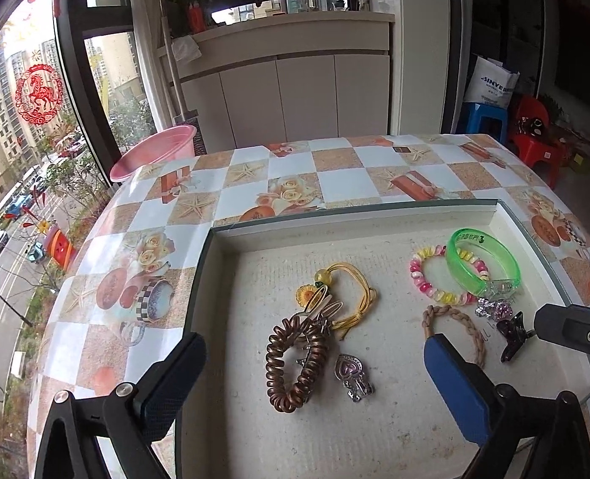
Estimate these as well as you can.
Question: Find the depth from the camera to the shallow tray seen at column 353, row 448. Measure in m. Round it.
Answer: 0.11 m

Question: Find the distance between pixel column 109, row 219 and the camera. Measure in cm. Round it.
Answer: 31 cm

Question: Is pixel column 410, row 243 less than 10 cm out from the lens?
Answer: nope

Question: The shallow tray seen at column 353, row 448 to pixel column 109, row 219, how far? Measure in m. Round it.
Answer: 0.40 m

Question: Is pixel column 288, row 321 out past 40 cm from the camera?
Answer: nope

